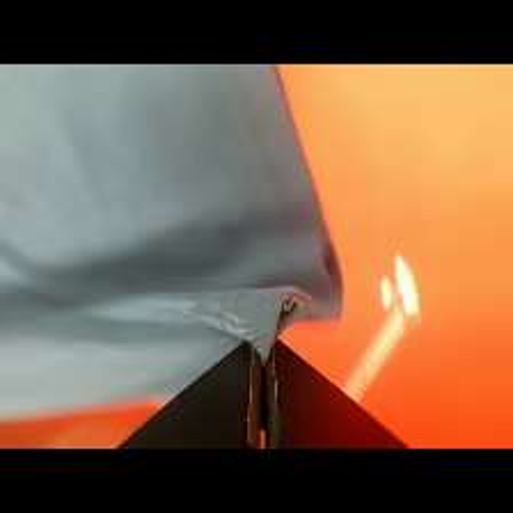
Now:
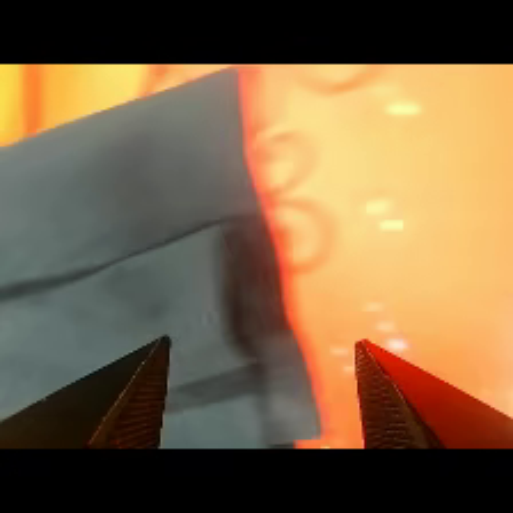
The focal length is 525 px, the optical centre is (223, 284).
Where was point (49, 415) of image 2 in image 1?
on the gripper
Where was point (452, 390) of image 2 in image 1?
on the gripper
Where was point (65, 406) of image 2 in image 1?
on the gripper
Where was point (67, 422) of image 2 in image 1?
on the gripper
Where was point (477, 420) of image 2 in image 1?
on the gripper
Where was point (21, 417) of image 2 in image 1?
on the gripper
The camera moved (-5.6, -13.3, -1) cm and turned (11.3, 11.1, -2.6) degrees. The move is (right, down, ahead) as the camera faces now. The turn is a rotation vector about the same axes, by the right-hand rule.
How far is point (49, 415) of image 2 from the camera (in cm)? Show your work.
In image 1: it moves with the camera, so can't triangulate
Estimated depth ≈ 11.7 cm
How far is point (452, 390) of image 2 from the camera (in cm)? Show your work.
In image 1: it moves with the camera, so can't triangulate
Estimated depth ≈ 13.2 cm
